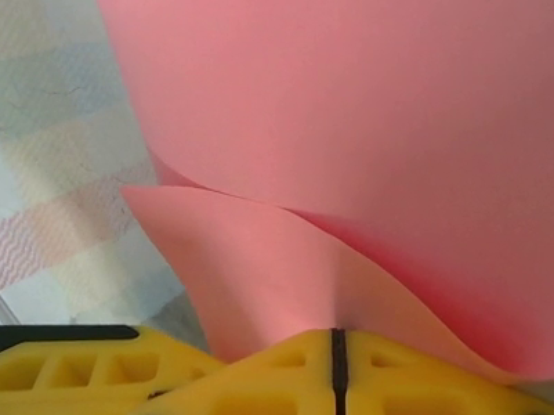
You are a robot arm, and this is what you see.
Relative to the gripper, how far over to the left or right is the salmon-pink paper sheet at 387,28, in centimetres? Return JSON. Positive means left.
Answer:
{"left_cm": -0.5}
I'd like the distance from the camera to the salmon-pink paper sheet at 387,28. (Unit: centimetres) Return JSON.
Answer:
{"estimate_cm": 6.1}
